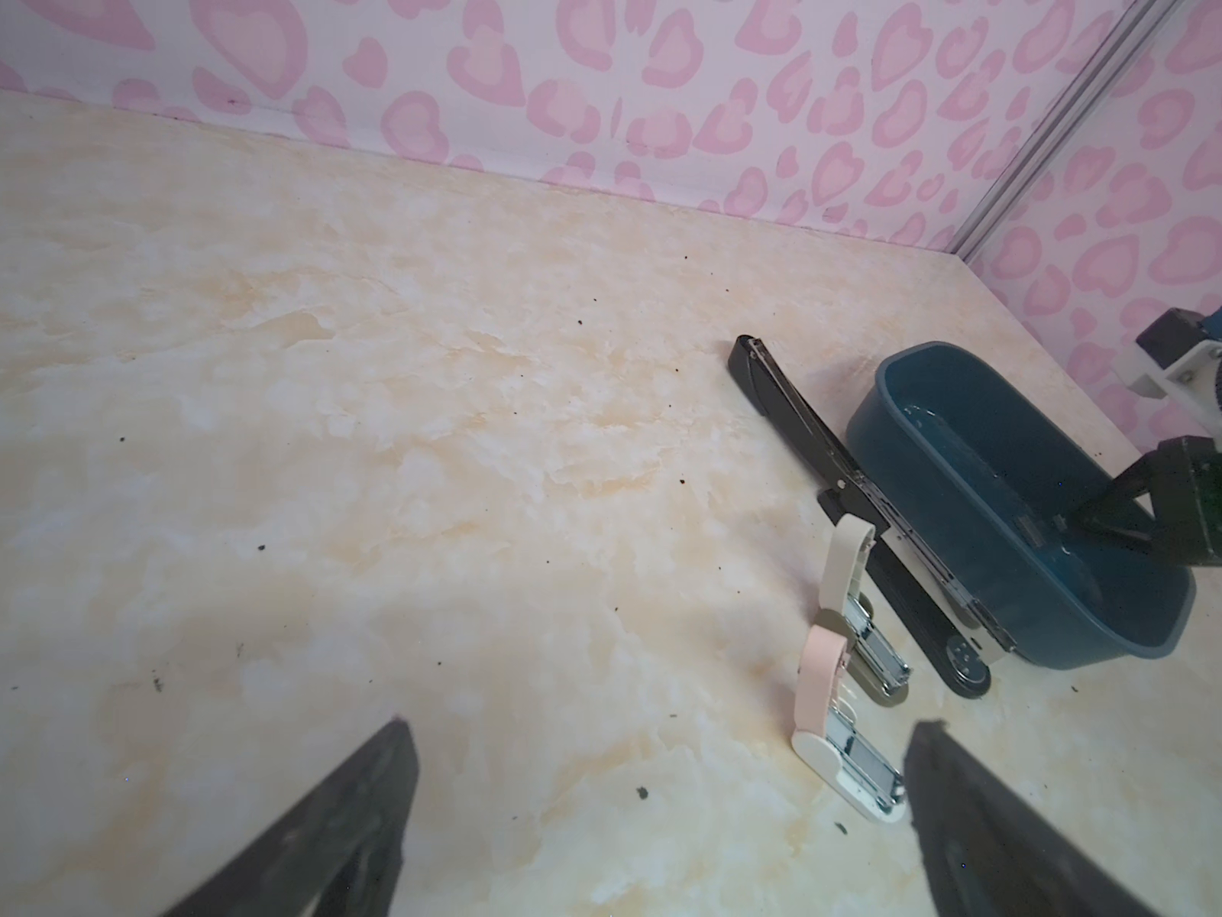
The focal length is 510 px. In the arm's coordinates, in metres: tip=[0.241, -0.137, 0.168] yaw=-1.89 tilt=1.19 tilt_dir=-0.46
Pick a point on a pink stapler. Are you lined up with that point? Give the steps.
Pink stapler: at (838, 730)
Going straight down, the gripper lands at: (525, 848)
Offset right in the picture ≈ 0.148 m
Offset up in the picture ≈ 0.047 m
Picture right, in the arm's axes = (cos(yaw), sin(yaw)) = (cos(-1.89), sin(-1.89)) = (-0.314, -0.949)
Picture up, in the arm's axes = (-sin(yaw), cos(yaw)) = (0.949, -0.314)
Move = offset right × picture right + offset up × picture up = 0.148 × (-0.314, -0.949) + 0.047 × (0.949, -0.314) = (-0.002, -0.155) m
New position = tip + move = (0.241, -0.137) + (-0.002, -0.155) = (0.239, -0.292) m
Distance to move = √((-0.002)² + (-0.155)²) = 0.155 m
Lined up (within 0.02 m)? 0.155 ≥ 0.02, so no
